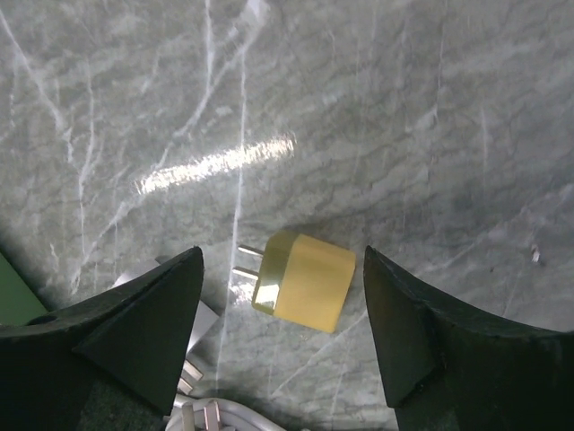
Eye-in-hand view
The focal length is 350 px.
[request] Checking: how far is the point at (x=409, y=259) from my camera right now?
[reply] Close to 18.5 centimeters.
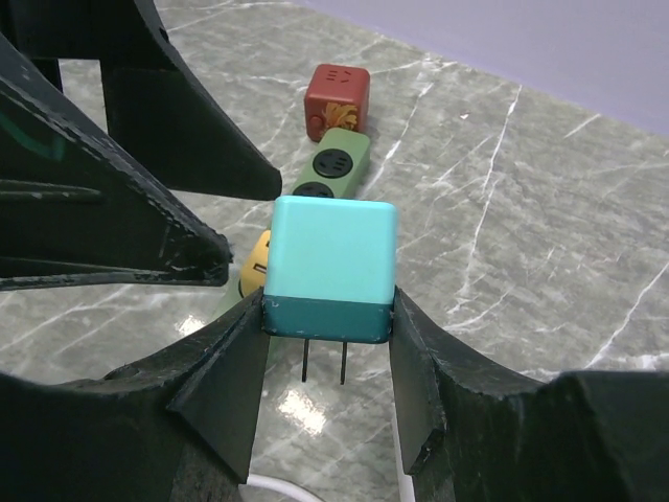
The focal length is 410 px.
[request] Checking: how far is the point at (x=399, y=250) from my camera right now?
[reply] Close to 35.9 centimeters.
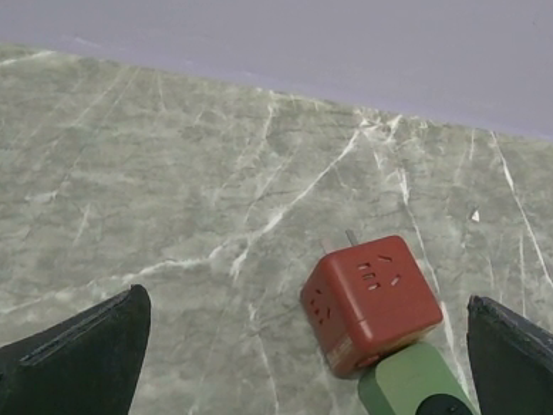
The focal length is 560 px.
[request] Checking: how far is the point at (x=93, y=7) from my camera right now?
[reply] Close to 38.8 centimeters.
